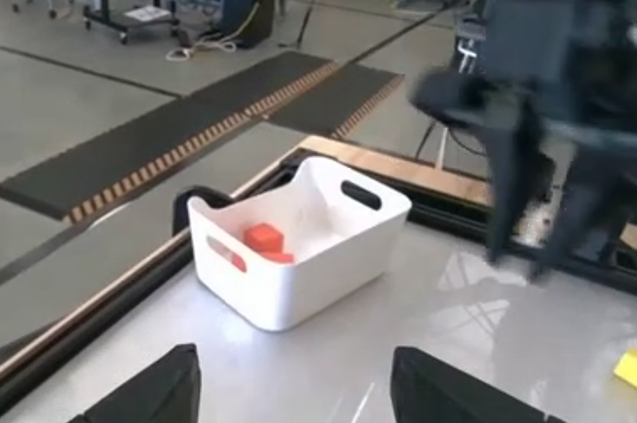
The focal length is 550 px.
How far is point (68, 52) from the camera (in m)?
3.98
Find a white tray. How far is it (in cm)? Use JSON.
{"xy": [298, 277], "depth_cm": 46.5}
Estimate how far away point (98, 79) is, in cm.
358.1
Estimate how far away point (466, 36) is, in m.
0.98
